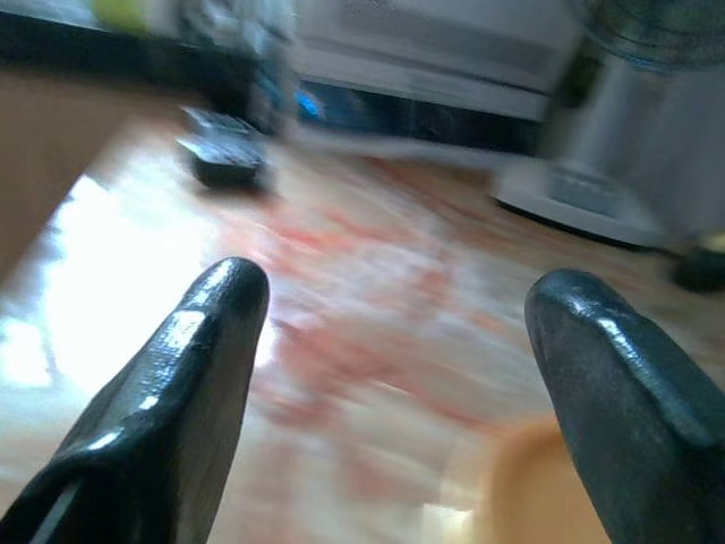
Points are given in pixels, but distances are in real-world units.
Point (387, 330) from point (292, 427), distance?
Just about 115 mm.
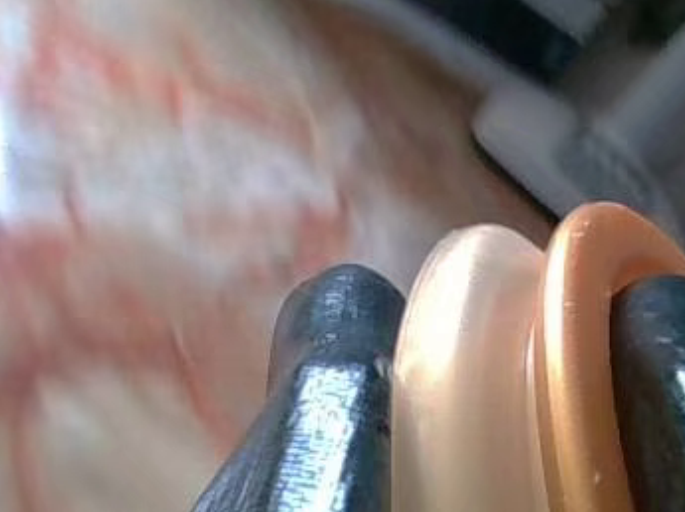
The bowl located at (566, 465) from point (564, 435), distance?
Just about 3 mm.
